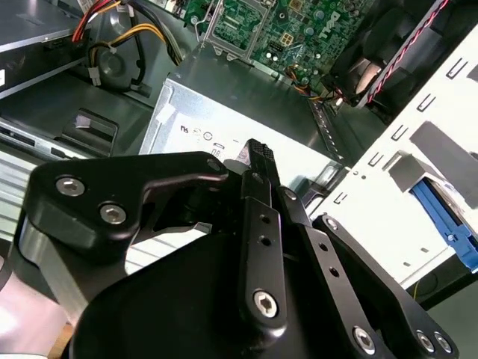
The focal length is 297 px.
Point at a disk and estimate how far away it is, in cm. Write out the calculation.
Location: (447, 225)
Edge pixels: (440, 232), (460, 217)
Size in pixels = sqrt((460 - 440)^2 + (232 - 217)^2) = 25 px
Actual size: about 2.5 cm
Depth = focal length * actual size / size in pixels = 297 * 2.5 / 25 = 29.7 cm
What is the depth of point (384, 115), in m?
0.19
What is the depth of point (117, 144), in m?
0.27
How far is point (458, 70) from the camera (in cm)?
16.3
